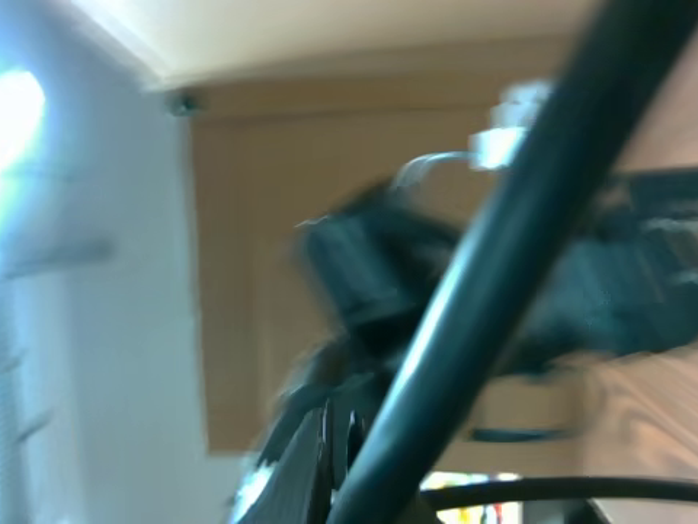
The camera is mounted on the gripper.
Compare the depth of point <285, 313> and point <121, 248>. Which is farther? Point <121, 248>.
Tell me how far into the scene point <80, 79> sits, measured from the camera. 2844 mm.
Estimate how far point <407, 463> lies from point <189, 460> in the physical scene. 3374 mm.
